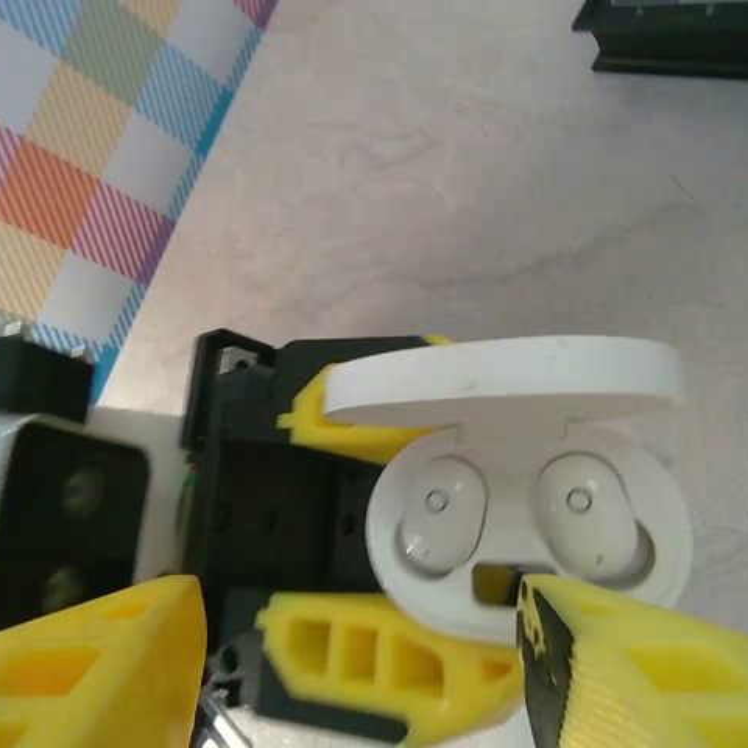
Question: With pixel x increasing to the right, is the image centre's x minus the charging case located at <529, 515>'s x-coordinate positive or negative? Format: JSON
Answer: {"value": "negative"}

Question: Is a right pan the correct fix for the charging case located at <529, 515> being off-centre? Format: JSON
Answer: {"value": "yes"}

